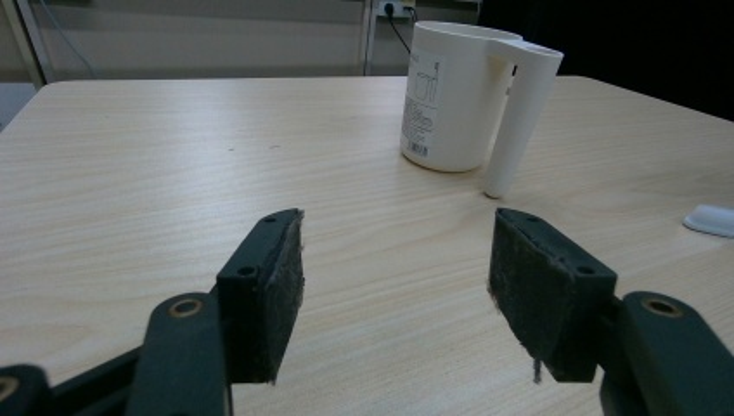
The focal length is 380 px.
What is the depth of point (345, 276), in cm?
17.5
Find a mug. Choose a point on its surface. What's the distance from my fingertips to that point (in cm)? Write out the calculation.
Where the fingertips would meet: pixel (400, 229), depth: about 11.2 cm
Mug: pixel (454, 96), depth: about 24.4 cm
Ahead = object depth - fingertip depth = 24.4 - 11.2 = 13.2 cm
Right of the fingertips: about 4.8 cm
Down from the fingertips: about -7.9 cm
Total distance = sqrt(ahead^2 + right^2 + down^2) = sqrt(13.2^2 + 4.8^2 + (-7.9)^2) = 16.1 cm
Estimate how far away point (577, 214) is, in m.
0.251
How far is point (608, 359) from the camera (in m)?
0.067
